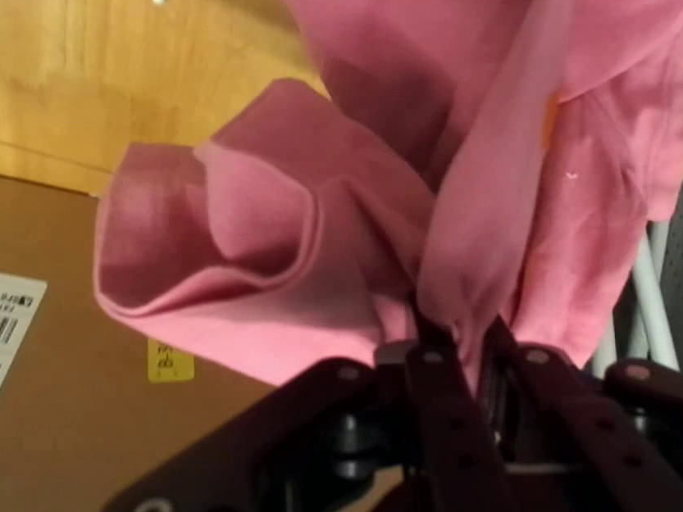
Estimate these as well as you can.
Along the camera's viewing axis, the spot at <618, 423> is 9.8 centimeters out.
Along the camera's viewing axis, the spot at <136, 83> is 34.6 centimeters out.
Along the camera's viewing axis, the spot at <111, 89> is 35.1 centimeters out.
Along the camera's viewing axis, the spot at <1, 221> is 38.5 centimeters out.
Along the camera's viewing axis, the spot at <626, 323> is 106.3 centimeters out.
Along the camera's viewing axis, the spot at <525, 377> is 12.3 centimeters out.
